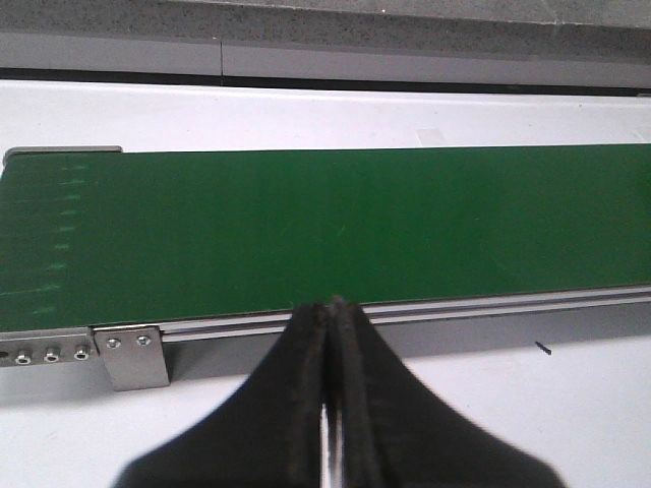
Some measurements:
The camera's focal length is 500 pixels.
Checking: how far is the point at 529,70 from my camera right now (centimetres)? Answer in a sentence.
The point at 529,70 lies at roughly 62.6 centimetres from the camera.
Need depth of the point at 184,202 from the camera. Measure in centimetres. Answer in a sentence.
The distance from the camera to the point at 184,202 is 34.8 centimetres.
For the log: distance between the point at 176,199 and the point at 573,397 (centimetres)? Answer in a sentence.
A string stretched from the point at 176,199 to the point at 573,397 would measure 31.3 centimetres.
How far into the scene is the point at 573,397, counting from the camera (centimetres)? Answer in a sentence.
The camera is separated from the point at 573,397 by 35.7 centimetres.
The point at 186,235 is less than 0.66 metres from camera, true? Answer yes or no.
yes
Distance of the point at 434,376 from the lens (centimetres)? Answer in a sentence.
The distance from the camera to the point at 434,376 is 35.6 centimetres.
